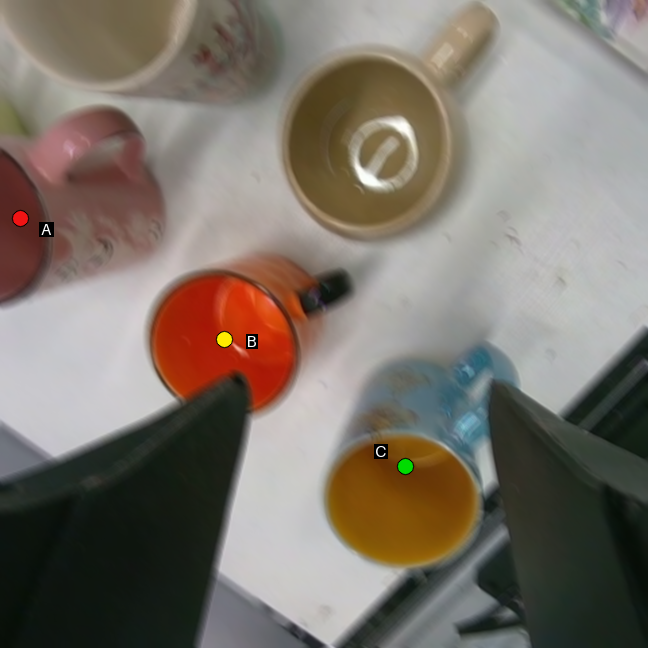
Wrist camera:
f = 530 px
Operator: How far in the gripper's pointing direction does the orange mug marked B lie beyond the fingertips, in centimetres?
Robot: 13.6 cm
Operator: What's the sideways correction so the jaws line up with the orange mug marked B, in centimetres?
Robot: 10.2 cm to the left
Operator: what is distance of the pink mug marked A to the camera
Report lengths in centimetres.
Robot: 26.9 cm
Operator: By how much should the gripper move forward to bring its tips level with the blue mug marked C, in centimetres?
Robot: 8.1 cm
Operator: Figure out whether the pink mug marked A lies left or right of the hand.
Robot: left
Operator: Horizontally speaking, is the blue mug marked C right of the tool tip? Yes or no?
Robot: yes
